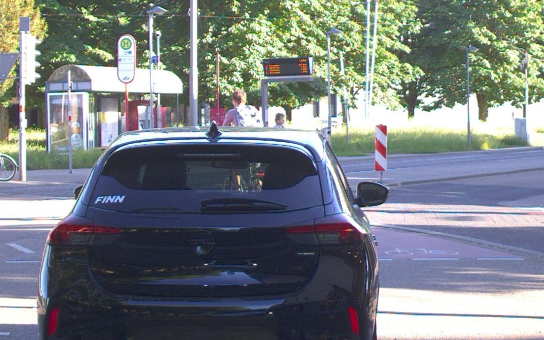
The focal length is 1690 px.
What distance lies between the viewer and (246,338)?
7819 millimetres

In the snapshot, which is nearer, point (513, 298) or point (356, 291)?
point (356, 291)

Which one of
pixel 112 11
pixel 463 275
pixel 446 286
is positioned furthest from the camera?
pixel 112 11

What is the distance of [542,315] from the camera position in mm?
12992

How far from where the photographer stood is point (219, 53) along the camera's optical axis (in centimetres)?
6728

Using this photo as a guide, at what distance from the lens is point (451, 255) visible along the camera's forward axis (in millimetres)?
18334

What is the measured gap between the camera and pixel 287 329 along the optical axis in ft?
25.5

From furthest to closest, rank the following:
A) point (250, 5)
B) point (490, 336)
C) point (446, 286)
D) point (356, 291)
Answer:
point (250, 5) > point (446, 286) > point (490, 336) > point (356, 291)

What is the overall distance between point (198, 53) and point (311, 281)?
6057cm

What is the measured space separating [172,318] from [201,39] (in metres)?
60.0

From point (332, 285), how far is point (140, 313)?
2.96 feet

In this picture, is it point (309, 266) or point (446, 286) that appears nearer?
point (309, 266)

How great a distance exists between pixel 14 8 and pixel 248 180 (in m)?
48.3

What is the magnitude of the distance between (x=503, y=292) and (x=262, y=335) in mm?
7035

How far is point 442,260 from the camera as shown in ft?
58.1

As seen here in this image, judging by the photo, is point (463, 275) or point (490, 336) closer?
point (490, 336)

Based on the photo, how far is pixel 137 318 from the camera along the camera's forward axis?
783 centimetres

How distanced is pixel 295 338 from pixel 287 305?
0.16m

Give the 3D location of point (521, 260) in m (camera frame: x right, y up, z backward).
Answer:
(2.64, -0.95, -17.78)

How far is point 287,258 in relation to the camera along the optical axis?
25.8 feet

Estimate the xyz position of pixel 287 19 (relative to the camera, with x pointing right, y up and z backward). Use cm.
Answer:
(70, 662, -7474)

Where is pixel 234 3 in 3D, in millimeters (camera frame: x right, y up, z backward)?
(-1522, 6665, -67856)

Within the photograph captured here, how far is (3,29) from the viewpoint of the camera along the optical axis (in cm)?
5513
